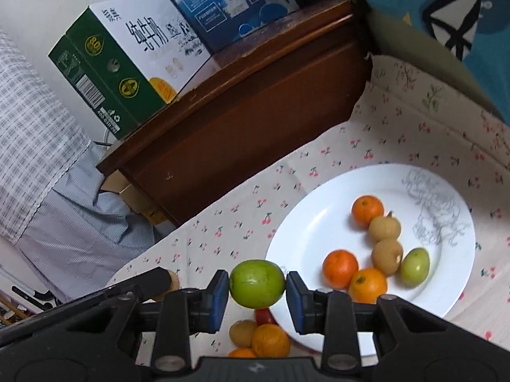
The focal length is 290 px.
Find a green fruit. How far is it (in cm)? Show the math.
Location: (256, 282)
Edges: (257, 260), (257, 309)
Size in pixels = 309 - 260 = 49 px
Real size ≈ 2.5 cm
Depth = focal length * real size / size in pixels = 290 * 2.5 / 49 = 14.8 cm
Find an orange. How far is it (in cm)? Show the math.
Location: (339, 264)
Edges: (329, 285), (348, 251)
Size in pixels = sqrt((348 - 329)^2 + (285 - 251)^2) = 39 px
Real size ≈ 3.3 cm
Depth = focal length * real size / size in pixels = 290 * 3.3 / 39 = 24.5 cm
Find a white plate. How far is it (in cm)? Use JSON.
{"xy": [432, 213], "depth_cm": 23.1}
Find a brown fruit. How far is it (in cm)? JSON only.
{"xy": [387, 255], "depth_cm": 21.3}
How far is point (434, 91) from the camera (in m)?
0.237
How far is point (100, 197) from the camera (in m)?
0.640
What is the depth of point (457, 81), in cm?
19.9
